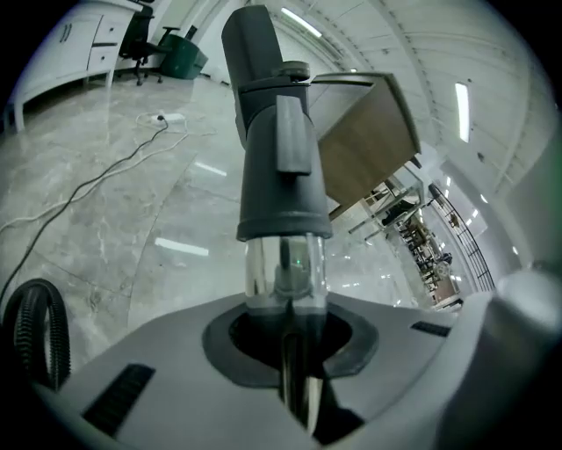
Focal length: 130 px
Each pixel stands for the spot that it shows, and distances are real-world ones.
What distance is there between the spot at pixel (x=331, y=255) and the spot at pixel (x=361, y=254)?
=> 537 mm
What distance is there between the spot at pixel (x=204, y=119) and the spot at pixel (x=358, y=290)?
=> 1648 mm
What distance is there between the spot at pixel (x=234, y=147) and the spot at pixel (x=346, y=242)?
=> 1079 mm
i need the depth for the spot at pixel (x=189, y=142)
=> 539 mm
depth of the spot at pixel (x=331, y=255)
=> 758 mm
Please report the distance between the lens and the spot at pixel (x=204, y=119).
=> 766 mm
